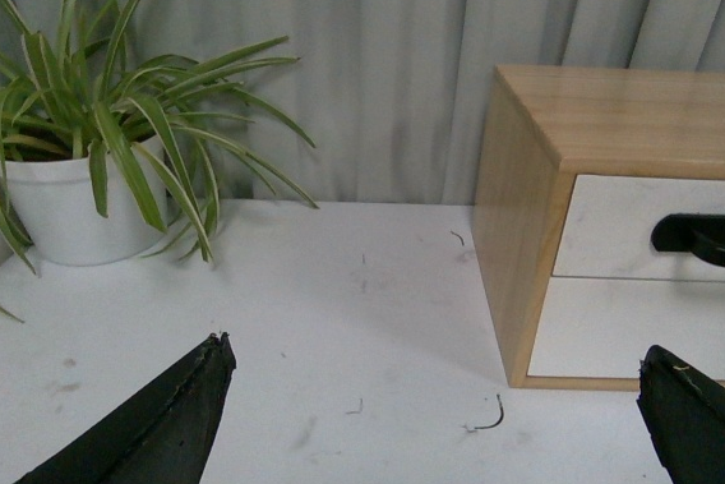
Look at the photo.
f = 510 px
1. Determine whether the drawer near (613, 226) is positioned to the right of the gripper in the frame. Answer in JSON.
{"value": true}
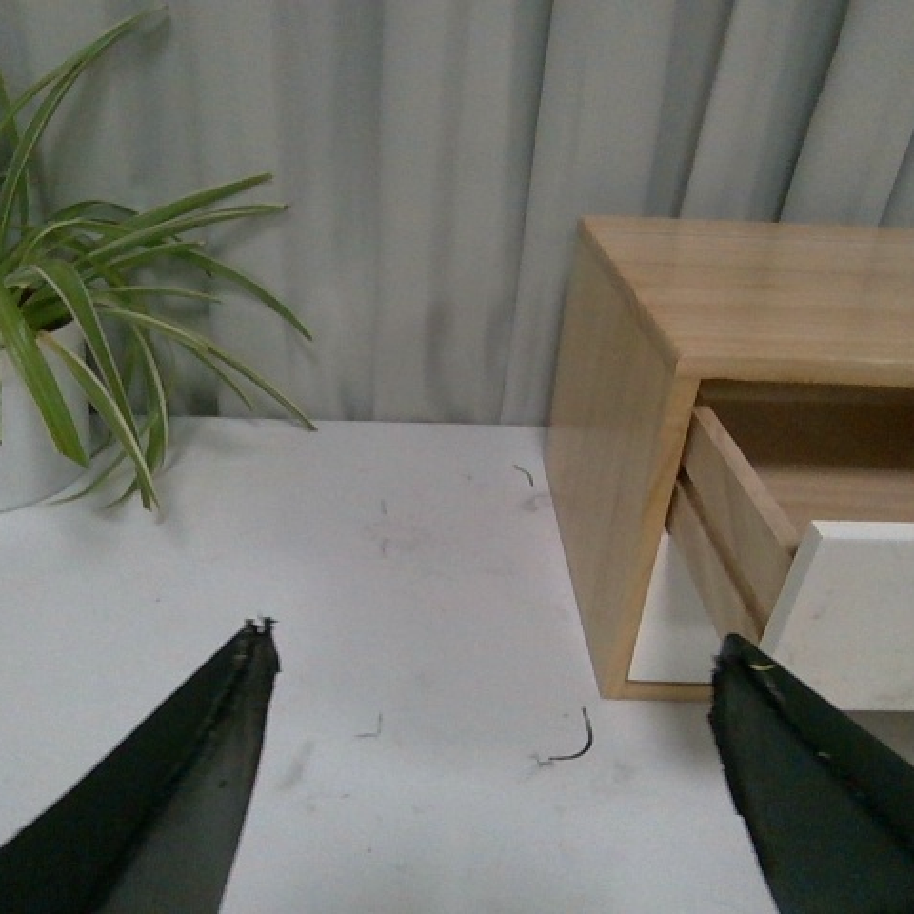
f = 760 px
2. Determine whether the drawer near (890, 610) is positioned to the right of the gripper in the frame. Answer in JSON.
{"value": true}
